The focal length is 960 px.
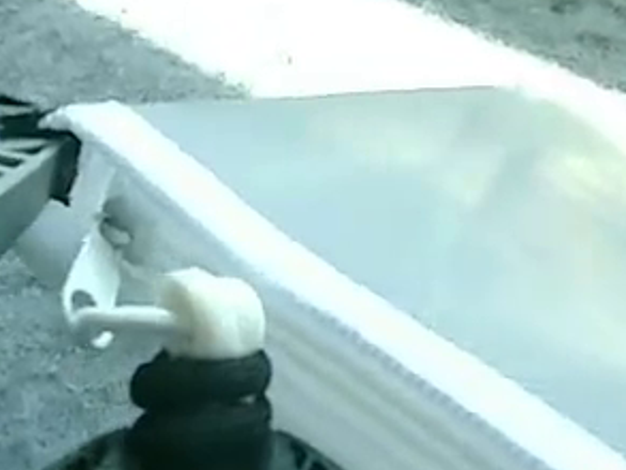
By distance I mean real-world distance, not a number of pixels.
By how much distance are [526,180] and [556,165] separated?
13 millimetres

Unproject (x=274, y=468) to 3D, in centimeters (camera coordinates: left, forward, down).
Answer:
(0.5, 11.4, 2.8)

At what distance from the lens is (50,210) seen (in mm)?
155

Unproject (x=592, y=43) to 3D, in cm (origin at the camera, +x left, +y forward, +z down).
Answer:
(-10.1, 36.2, -6.9)

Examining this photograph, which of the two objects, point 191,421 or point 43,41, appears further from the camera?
point 43,41

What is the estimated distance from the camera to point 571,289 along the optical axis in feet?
0.933

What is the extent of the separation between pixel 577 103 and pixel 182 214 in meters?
0.231

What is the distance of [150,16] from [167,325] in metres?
0.265

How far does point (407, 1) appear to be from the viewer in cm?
37.3

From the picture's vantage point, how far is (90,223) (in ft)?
0.497

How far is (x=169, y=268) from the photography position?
0.149 meters

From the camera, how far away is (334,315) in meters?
0.139

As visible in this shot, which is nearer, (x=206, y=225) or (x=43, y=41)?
(x=206, y=225)

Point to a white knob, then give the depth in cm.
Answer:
(214, 315), 11.4 cm

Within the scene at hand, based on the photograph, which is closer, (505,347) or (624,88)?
(505,347)

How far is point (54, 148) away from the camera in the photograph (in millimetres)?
146

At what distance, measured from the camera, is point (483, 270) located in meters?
0.289
